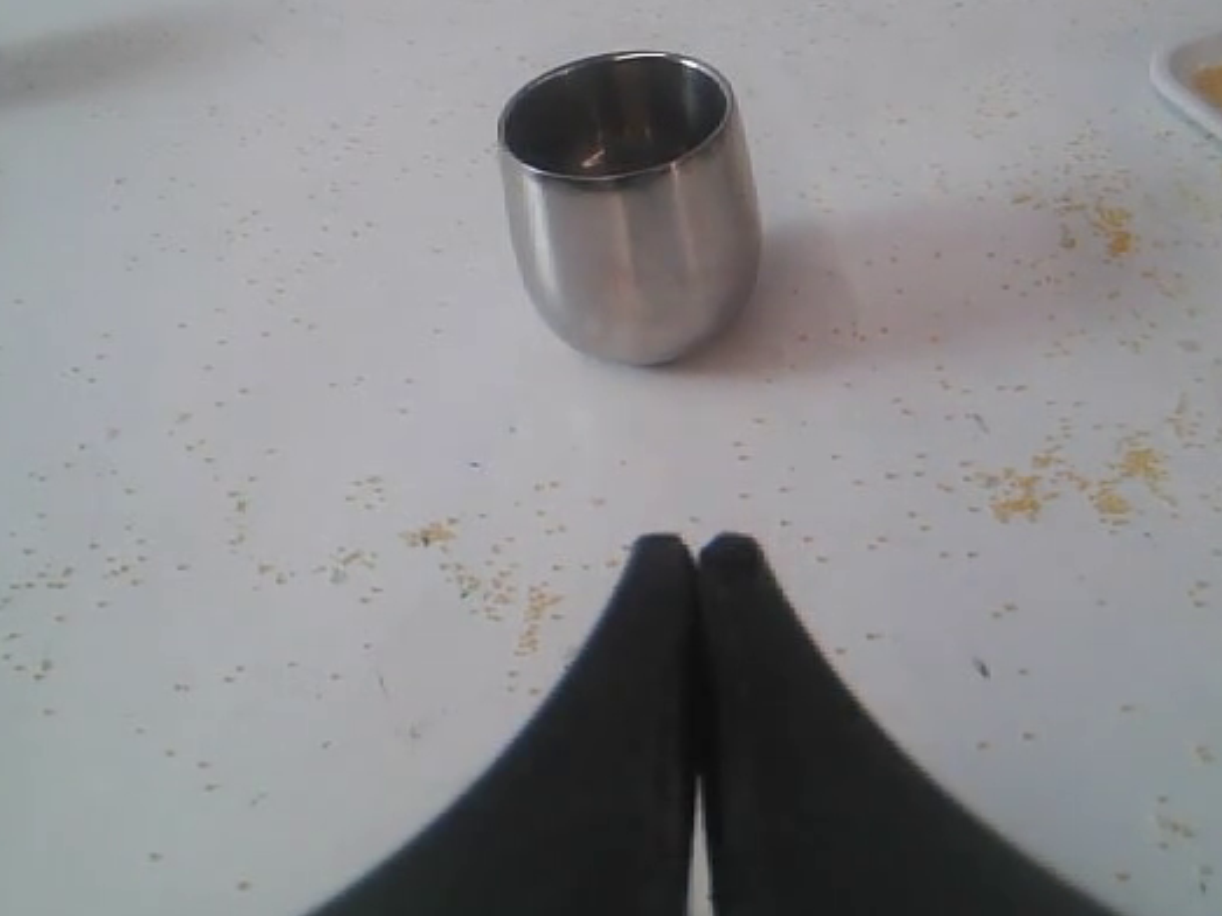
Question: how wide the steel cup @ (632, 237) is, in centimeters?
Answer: About 7.1 cm, judging by the image.

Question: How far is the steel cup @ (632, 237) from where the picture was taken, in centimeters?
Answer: The camera is 31.2 cm from the steel cup @ (632, 237).

